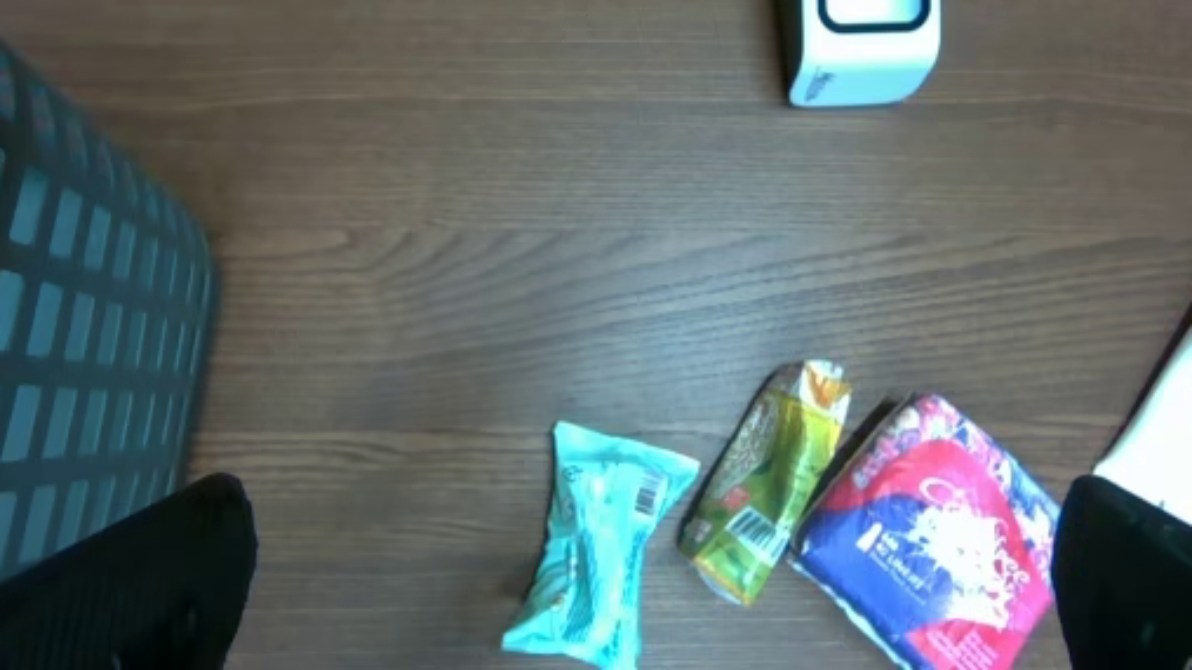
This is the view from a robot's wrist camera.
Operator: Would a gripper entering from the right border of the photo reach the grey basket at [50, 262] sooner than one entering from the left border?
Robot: no
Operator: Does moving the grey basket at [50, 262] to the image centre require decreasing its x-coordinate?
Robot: no
